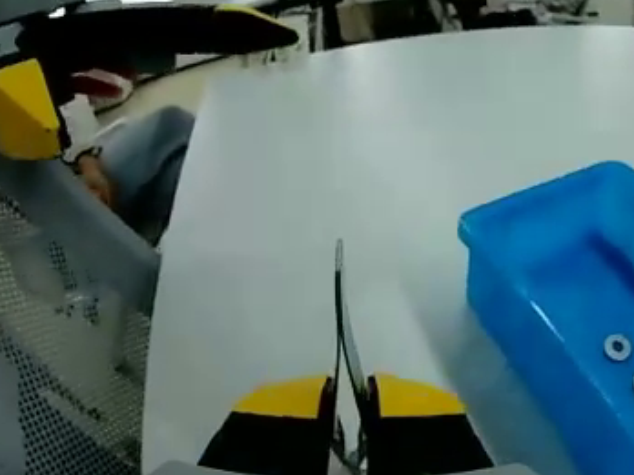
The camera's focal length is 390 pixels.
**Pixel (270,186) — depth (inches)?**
12.4 in.

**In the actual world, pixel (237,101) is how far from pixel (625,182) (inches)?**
18.7 in.

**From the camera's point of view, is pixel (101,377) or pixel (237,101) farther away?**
Pixel (237,101).

